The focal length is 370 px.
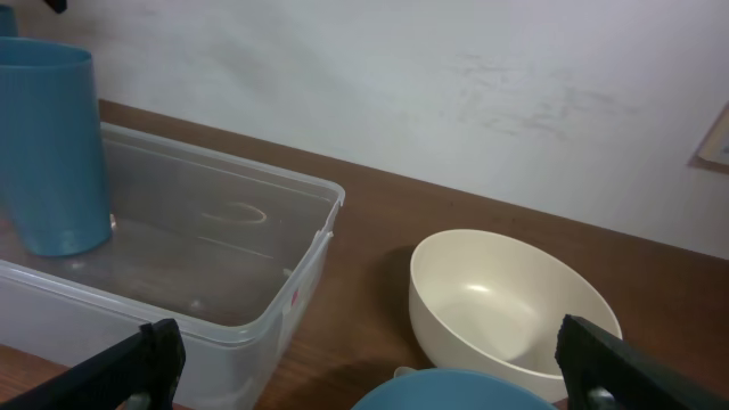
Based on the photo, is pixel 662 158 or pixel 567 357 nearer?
pixel 567 357

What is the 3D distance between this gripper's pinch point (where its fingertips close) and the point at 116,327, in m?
0.164

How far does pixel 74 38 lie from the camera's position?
665 mm

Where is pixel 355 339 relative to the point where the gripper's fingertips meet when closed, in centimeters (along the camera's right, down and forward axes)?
(-0.4, 8.2, 22.0)

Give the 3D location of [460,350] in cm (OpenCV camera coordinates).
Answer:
(6.8, 10.0, 25.0)

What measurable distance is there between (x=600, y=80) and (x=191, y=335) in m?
0.573

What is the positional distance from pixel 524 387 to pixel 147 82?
740 mm

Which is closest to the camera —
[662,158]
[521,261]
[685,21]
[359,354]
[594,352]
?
[594,352]

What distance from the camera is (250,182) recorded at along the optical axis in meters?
0.341

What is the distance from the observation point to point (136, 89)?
2.234ft

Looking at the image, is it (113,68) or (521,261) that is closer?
(521,261)

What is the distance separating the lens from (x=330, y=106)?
0.610 meters

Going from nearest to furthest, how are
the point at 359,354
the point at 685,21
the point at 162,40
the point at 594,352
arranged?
the point at 594,352
the point at 359,354
the point at 685,21
the point at 162,40

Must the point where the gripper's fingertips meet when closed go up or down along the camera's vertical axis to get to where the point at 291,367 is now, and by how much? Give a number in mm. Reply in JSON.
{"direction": "down", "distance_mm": 90}

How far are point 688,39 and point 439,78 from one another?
0.310 meters

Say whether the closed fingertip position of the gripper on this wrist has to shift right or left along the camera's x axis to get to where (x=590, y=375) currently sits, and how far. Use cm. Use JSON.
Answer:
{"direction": "right", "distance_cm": 5.1}

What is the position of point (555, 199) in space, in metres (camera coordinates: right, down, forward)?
(0.313, -0.006, 0.592)

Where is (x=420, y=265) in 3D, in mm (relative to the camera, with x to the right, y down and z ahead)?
(54, 57, 336)

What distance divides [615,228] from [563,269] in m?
0.330

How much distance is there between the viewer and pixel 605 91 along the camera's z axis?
50.7 centimetres

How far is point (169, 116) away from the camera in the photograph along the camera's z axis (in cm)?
68.7

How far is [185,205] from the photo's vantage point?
1.219 feet

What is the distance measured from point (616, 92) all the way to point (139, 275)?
619mm

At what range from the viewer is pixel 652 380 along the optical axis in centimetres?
6.5

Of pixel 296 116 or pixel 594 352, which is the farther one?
pixel 296 116

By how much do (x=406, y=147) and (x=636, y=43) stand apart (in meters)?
0.335

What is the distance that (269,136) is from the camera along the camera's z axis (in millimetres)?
660
